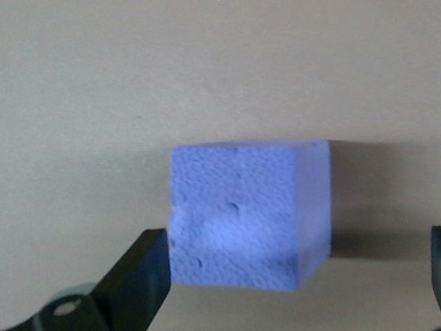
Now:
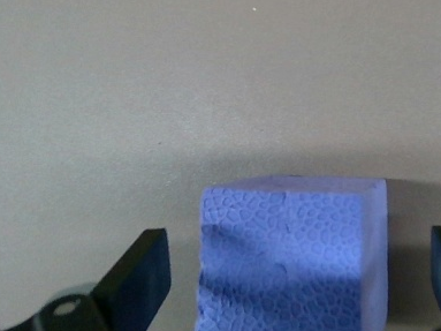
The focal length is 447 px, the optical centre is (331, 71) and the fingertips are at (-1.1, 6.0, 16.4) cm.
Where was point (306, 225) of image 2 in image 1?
[253, 172]
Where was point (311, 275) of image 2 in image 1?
[257, 210]
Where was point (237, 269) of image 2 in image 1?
[200, 209]
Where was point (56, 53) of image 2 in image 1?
[45, 40]
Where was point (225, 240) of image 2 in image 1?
[190, 187]
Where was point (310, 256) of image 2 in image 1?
[256, 196]
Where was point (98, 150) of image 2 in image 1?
[86, 124]
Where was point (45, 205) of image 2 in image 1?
[40, 175]
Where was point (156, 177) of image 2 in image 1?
[136, 145]
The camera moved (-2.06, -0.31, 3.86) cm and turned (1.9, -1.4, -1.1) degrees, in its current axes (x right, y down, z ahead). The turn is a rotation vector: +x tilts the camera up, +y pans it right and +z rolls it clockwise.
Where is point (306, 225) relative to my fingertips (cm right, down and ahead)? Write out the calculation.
Same point in image 1: (253, 172)
Lens distortion: small
With the camera's turn undone = (253, 172) rotated by (-1.9, 1.4, 1.1) degrees = (262, 186)
Shift in x = 262 - 306 = -44 px
Pixels from centre = 262 - 331 = -69 px
Depth = (focal length × move right - pixels from centre × move ahead) / shift = (447 × (-2.06) - (-69) × 3.86) / (-44) = (-920.82 - (-266.34)) / (-44) = -654.48 / (-44) = 14.9 cm
Right of the camera = (x - centre x) × depth / focal length = (306 - 331) × 14.9 / 447 = -0.8 cm
Down from the camera = (y - centre y) × depth / focal length = (225 - 71) × 14.9 / 447 = 5.1 cm
Offset = (right, down, depth) - fingertips = (-0.8, 5.1, 14.9) - (-1.1, 6.0, 16.4) = (0.3, -0.9, -1.5) cm
Between the fingers? yes
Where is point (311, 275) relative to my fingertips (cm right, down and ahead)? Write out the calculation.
Same point in image 1: (257, 210)
Lens distortion: small
With the camera's turn undone = (257, 210) rotated by (-1.9, 1.4, 1.1) degrees = (265, 225)
Shift in y = 225 - 275 = -50 px
Pixels from centre = 225 - 71 = 154 px
Depth = (focal length × move down - pixels from centre × move ahead) / shift = (447 × (-0.31) - 154 × 3.86) / (-50) = (-138.57 - 594.44) / (-50) = -733.01 / (-50) = 14.7 cm
Right of the camera = (x - centre x) × depth / focal length = (311 - 331) × 14.7 / 447 = -0.7 cm
Down from the camera = (y - centre y) × depth / focal length = (275 - 71) × 14.7 / 447 = 6.7 cm
Offset = (right, down, depth) - fingertips = (-0.7, 6.7, 14.7) - (-1.1, 6.0, 16.4) = (0.4, 0.7, -1.7) cm
Between the fingers? yes
